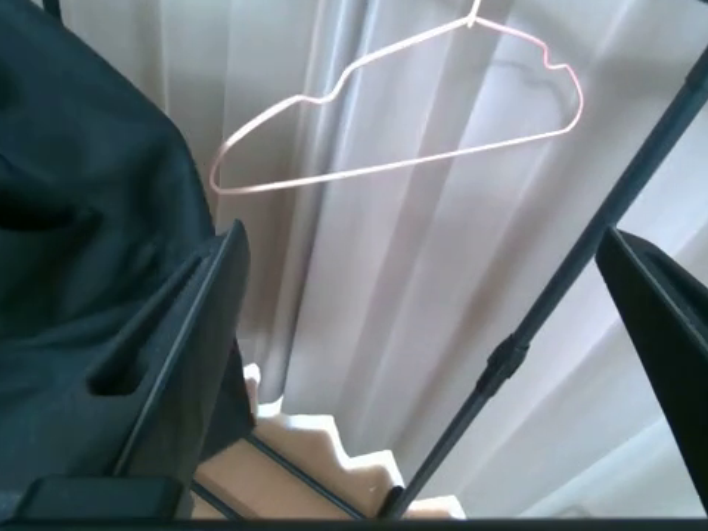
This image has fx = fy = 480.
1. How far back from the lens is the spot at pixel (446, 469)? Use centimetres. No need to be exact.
approximately 106 centimetres
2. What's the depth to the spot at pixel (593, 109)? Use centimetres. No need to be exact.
approximately 50 centimetres
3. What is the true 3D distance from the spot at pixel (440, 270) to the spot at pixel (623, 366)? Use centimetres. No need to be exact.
approximately 31 centimetres
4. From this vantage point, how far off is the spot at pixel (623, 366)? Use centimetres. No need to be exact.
approximately 66 centimetres
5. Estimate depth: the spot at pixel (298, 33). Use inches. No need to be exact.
approximately 27 inches
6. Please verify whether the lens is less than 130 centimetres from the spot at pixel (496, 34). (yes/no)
yes
